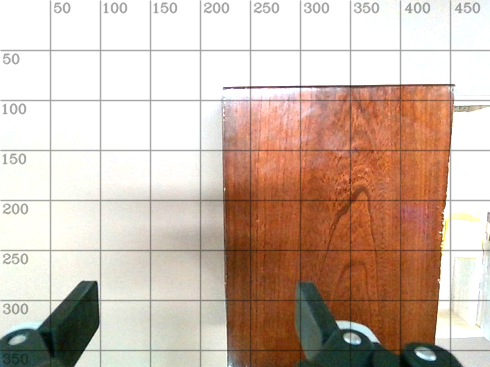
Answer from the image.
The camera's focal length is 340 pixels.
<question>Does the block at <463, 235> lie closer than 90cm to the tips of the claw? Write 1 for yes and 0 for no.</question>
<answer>1</answer>
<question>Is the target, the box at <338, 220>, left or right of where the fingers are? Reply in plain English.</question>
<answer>In the photo, the box at <338, 220> is found to the right of the gripper.</answer>
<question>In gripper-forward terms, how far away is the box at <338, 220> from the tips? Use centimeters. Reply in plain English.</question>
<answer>Looking down the gripper's axis, the fingertips are behind the box at <338, 220> by 21.9cm.</answer>
